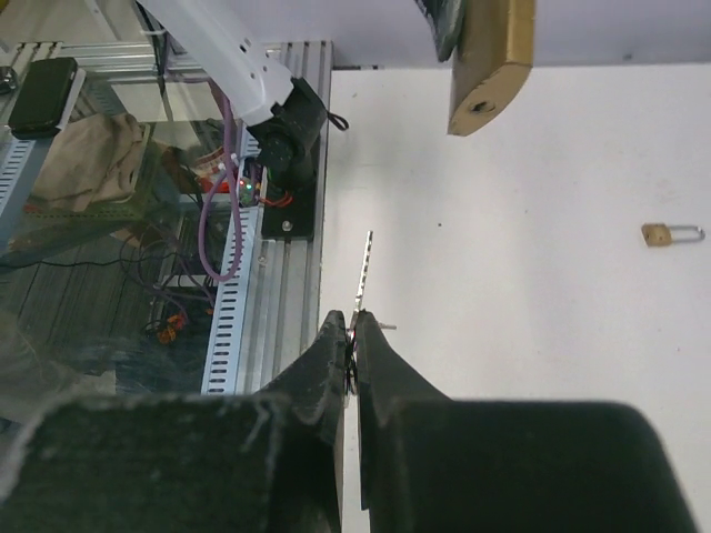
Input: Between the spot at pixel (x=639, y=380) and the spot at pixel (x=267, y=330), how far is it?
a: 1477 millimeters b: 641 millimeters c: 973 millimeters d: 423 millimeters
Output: d
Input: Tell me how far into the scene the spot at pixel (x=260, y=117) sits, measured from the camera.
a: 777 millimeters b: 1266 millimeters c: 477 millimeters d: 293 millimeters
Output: c
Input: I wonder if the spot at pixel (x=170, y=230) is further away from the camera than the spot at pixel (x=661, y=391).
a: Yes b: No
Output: a
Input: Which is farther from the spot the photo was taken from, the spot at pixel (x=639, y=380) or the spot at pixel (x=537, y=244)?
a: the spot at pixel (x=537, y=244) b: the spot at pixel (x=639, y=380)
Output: a
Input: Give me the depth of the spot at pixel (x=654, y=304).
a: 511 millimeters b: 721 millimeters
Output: a
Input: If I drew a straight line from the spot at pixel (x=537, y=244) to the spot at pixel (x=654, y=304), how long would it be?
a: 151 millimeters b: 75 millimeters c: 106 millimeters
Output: a
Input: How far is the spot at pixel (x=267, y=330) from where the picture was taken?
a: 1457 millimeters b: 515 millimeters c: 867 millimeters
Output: b
